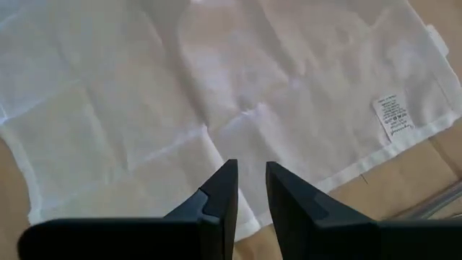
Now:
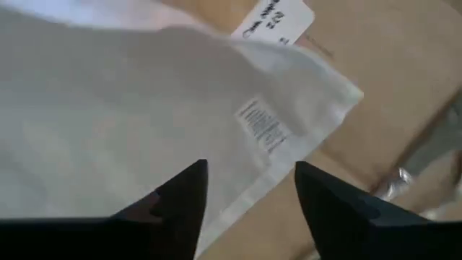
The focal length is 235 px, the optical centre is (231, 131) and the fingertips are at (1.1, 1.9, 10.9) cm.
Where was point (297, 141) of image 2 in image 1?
[415, 131]
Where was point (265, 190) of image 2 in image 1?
[382, 159]
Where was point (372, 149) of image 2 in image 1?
out of view
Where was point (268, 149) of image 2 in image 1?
[391, 132]
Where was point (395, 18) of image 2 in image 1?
out of view
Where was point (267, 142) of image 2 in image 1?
[392, 126]
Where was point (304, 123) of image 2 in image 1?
[423, 119]
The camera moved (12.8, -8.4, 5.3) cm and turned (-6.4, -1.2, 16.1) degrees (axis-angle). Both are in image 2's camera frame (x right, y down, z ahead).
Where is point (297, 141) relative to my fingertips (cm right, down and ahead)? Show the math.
Same point in image 1: (415, 131)
Lens distortion: small
Corrected for the turn = (415, 131) rotated by (6.4, 1.2, -16.1) degrees = (415, 51)
Disparity in x = 415 - 297 = 118 px
Pixels from centre = 415 - 231 = 184 px
Depth = (focal length · move right - pixels from centre · move ahead) / disparity = (235 · 12.8 - 184 · 5.3) / 118 = (3008 - 975.2) / 118 = 2032.8 / 118 = 17.2 cm
Right of the camera = (x - centre x) · depth / focal length = (297 - 231) · 17.2 / 235 = 4.8 cm
Down from the camera = (y - centre y) · depth / focal length = (141 - 131) · 17.2 / 235 = 0.7 cm
Offset = (right, down, depth) - fingertips = (4.8, 0.7, 17.2) - (1.1, 1.9, 10.9) = (3.7, -1.2, 6.3) cm
Between the fingers? no
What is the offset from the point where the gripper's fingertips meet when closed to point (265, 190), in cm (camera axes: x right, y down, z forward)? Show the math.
Same point in image 1: (382, 159)
Lens distortion: small
Corrected for the turn = (382, 159) rotated by (6.4, 1.2, -16.1) degrees = (388, 89)
Disparity in x = 388 - 265 = 123 px
Pixels from centre = 388 - 231 = 157 px
Depth = (focal length · move right - pixels from centre · move ahead) / disparity = (235 · 12.8 - 157 · 5.3) / 123 = (3008 - 832.1) / 123 = 2175.9 / 123 = 17.7 cm
Right of the camera = (x - centre x) · depth / focal length = (265 - 231) · 17.7 / 235 = 2.6 cm
Down from the camera = (y - centre y) · depth / focal length = (190 - 131) · 17.7 / 235 = 4.4 cm
Offset = (right, down, depth) - fingertips = (2.6, 4.4, 17.7) - (1.1, 1.9, 10.9) = (1.5, 2.5, 6.8) cm
Between the fingers? no
